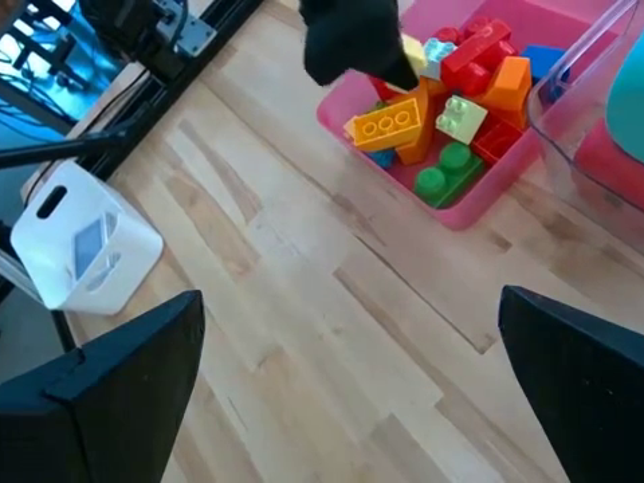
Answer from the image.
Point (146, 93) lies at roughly 68.5 centimeters from the camera.
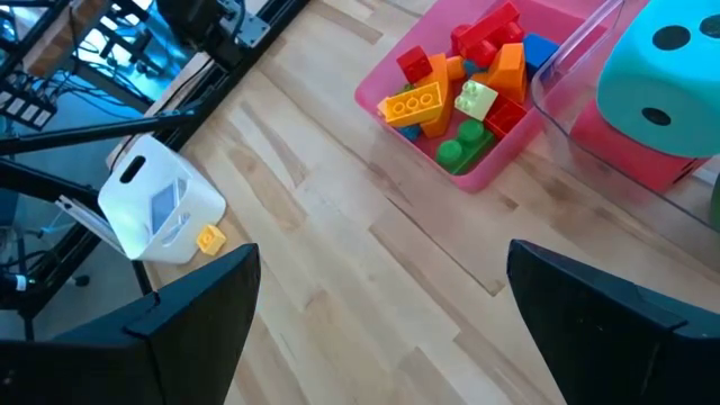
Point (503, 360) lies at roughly 33.3 centimeters from the camera.
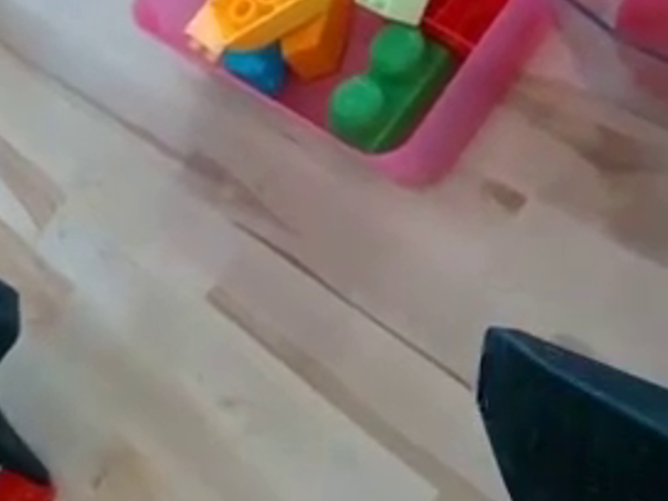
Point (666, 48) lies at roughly 33.0 centimeters from the camera.
